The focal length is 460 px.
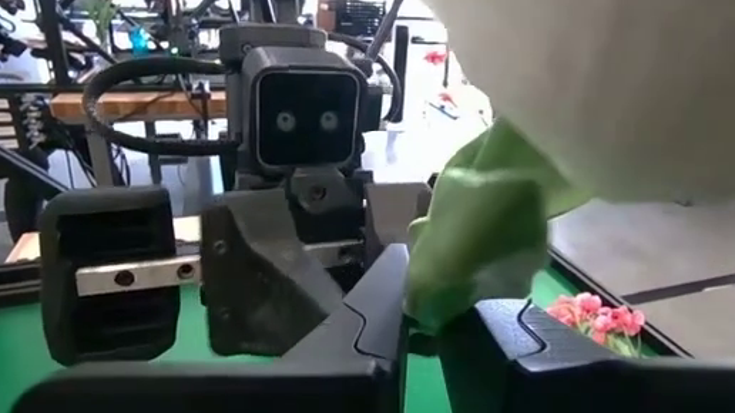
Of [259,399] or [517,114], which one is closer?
[259,399]

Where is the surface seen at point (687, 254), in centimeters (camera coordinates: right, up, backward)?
(172.2, -25.7, -241.8)

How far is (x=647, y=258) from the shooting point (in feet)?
7.74

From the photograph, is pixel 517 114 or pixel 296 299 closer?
pixel 517 114

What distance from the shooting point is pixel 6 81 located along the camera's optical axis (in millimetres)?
1505

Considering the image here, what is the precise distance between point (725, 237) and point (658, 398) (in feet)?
10.83

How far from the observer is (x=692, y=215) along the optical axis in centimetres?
287.3

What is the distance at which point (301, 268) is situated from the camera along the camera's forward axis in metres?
0.14

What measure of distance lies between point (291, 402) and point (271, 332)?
12.6cm

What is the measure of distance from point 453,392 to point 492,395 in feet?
0.07

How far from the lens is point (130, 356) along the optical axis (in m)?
0.17

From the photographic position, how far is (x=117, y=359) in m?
0.17

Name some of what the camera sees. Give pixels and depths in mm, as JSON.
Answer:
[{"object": "white bud", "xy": [644, 53], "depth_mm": 49}]

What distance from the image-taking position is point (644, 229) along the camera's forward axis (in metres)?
2.67

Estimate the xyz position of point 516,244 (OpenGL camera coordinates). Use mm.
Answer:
(24, -6, -73)

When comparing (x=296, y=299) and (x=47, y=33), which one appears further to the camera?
(x=47, y=33)

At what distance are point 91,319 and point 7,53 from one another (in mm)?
1851

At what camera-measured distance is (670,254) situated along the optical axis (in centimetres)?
241.3
